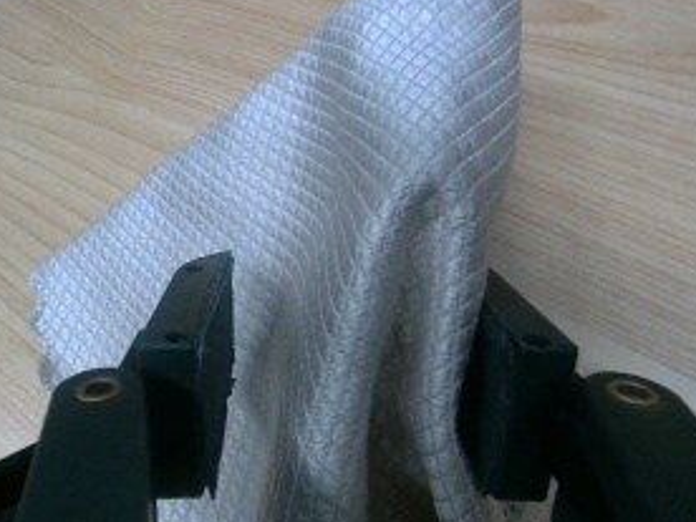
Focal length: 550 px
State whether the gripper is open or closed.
Open, with fingers apart
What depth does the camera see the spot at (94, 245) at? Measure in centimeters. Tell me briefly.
13.1 cm.
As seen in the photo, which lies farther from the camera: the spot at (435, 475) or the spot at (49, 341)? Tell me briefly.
The spot at (49, 341) is more distant.
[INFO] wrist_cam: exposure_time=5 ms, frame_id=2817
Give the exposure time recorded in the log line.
5 ms
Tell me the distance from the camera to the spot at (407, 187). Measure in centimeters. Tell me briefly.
The camera is 8.1 cm from the spot at (407, 187).
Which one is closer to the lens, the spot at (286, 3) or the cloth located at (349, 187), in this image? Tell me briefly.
Looks like the cloth located at (349, 187).
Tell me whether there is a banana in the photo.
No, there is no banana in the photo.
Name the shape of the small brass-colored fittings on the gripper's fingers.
Round, like rings
